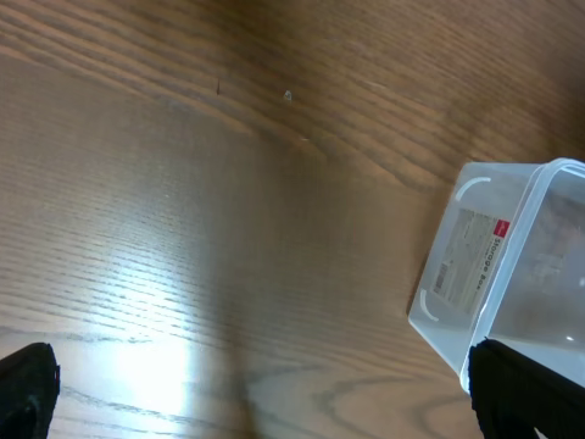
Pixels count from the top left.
<question>Side offset from my fingertips to the container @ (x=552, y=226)?</question>
<answer>right by 28 cm</answer>
